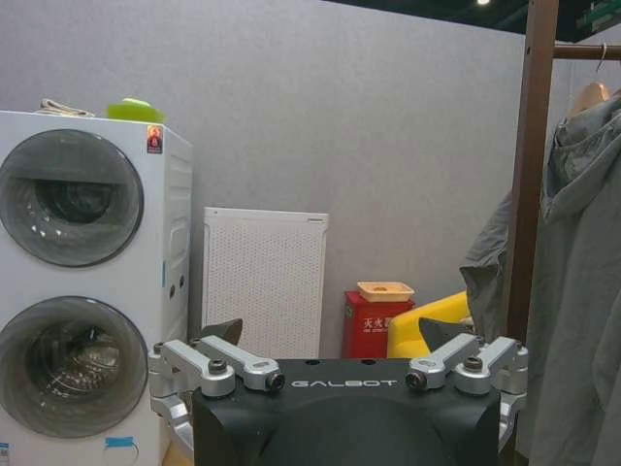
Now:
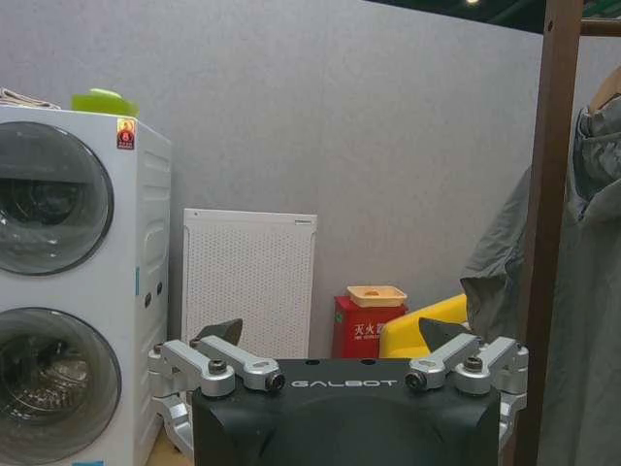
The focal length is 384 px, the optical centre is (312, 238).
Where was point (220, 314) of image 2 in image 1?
[238, 306]
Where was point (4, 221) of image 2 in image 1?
[47, 219]
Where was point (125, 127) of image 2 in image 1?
[154, 133]
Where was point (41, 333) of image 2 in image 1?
[78, 319]
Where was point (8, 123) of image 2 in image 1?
[52, 131]
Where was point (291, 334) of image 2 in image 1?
[303, 326]
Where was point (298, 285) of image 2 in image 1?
[310, 280]
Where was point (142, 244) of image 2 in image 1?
[167, 239]
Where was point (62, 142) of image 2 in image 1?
[98, 147]
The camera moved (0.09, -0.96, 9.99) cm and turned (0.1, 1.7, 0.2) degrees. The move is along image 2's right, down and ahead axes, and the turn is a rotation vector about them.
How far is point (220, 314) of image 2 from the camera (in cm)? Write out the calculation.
Match in image 1: (238, 306)
Lens distortion: small
With the camera's turn undone = (238, 306) rotated by (-0.1, -1.7, -0.2) degrees = (226, 307)
Parallax in y = 307 − 314 = -7 px, too small to triangulate
Estimated depth ≈ 149.6 cm
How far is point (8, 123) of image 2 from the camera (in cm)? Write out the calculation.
Match in image 1: (52, 131)
Lens distortion: small
With the camera's turn undone = (52, 131) rotated by (-0.1, -1.7, -0.2) degrees = (35, 130)
Parallax in x = 35 − 8 = 27 px
Pixels from centre = 35 − 312 = -277 px
Depth = (focal length × move right − pixels from centre × move ahead) / parallax = (384 × 0.09 − (-277) × 9.99) / 27 = (34.56 − (-2767.23)) / 27 = 2801.79 / 27 = 103.8 cm
